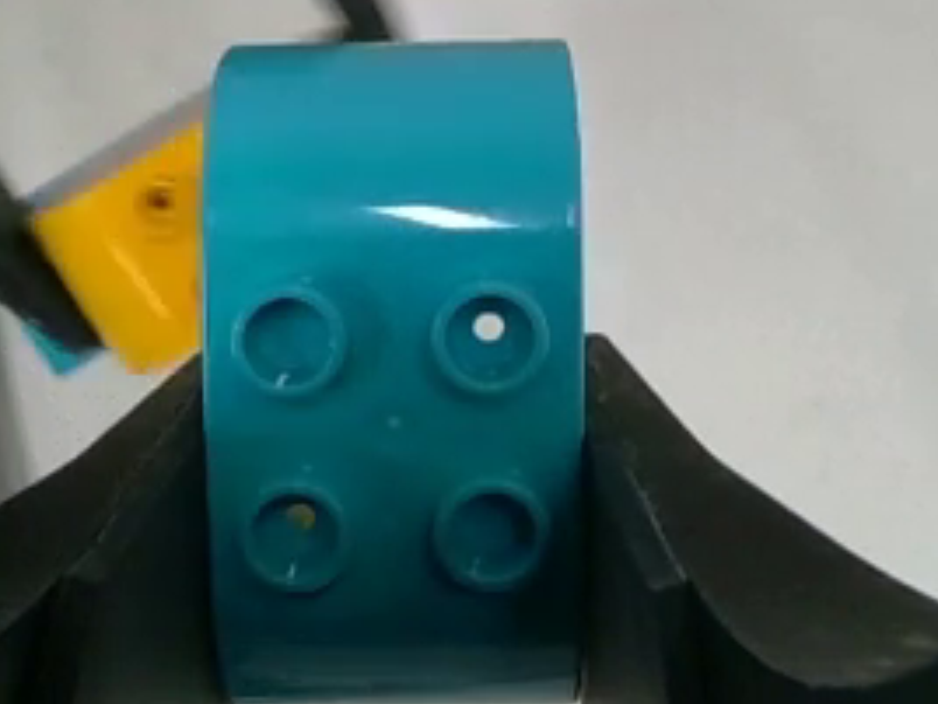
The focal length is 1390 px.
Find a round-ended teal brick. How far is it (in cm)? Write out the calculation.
Pixel: (397, 327)
Edges: (393, 47), (393, 698)
Apparent span = 698 - 47 = 651 px
True span ≈ 5.8 cm
Depth = focal length * true span / apparent span = 1390 * 5.8 / 651 = 12.4 cm
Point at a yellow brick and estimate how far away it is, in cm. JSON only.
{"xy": [117, 239], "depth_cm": 22.4}
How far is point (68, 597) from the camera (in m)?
0.08
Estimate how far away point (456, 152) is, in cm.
11.7
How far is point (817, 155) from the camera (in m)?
0.45
